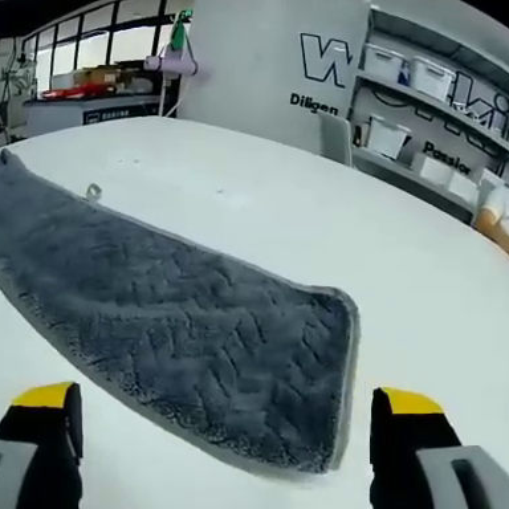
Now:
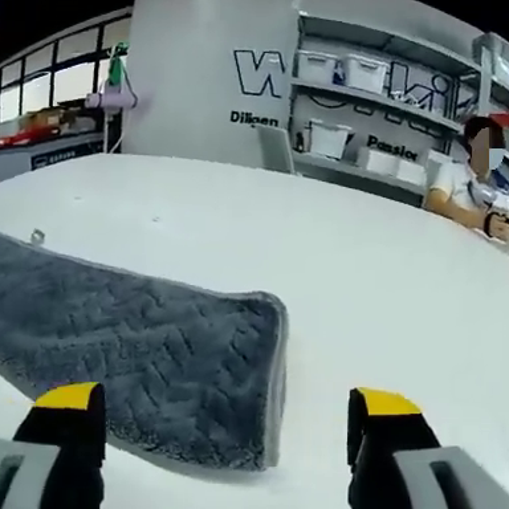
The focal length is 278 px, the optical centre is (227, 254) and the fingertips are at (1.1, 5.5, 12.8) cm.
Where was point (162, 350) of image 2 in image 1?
[234, 335]
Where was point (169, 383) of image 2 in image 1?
[239, 373]
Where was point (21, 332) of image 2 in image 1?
[76, 294]
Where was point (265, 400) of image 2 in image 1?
[339, 403]
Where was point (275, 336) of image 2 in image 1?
[347, 336]
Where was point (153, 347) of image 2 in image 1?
[224, 331]
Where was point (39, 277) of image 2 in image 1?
[95, 235]
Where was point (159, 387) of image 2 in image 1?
[230, 376]
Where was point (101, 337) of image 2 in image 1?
[168, 312]
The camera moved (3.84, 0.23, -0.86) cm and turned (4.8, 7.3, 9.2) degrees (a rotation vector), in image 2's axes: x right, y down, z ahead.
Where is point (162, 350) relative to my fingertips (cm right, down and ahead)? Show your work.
Same point in image 1: (234, 335)
Lens distortion: too large to triangulate
Depth by eye ≈ 18.8 cm
Right of the camera ≈ -4.7 cm
Down from the camera ≈ 6.9 cm
From the fingertips = (right, down, depth) - fingertips = (-4.7, 6.9, 18.8) - (1.1, 5.5, 12.8) = (-5.8, 1.4, 6.0) cm
Would closing now pinch that exact spot? no
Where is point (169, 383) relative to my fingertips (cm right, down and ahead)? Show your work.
Same point in image 1: (239, 373)
Lens distortion: too large to triangulate
Depth by eye ≈ 16.3 cm
Right of the camera ≈ -3.8 cm
Down from the camera ≈ 8.3 cm
From the fingertips = (right, down, depth) - fingertips = (-3.8, 8.3, 16.3) - (1.1, 5.5, 12.8) = (-4.9, 2.8, 3.5) cm
Would closing now pinch that exact spot? no
